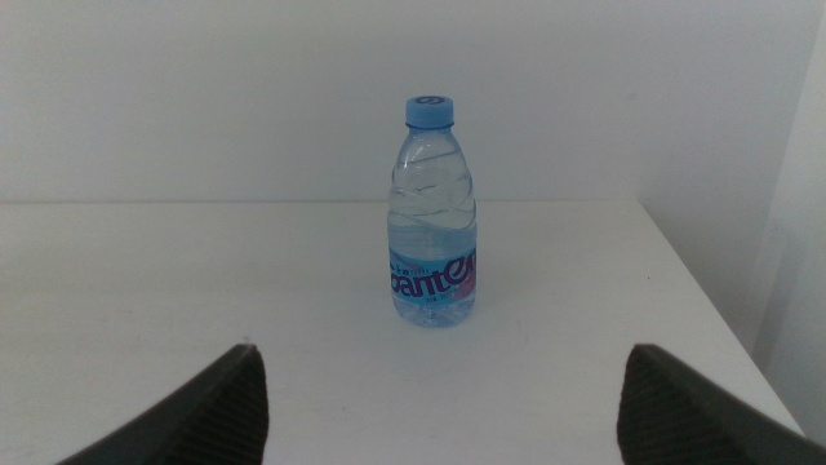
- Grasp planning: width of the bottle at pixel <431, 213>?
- 0.062 meters
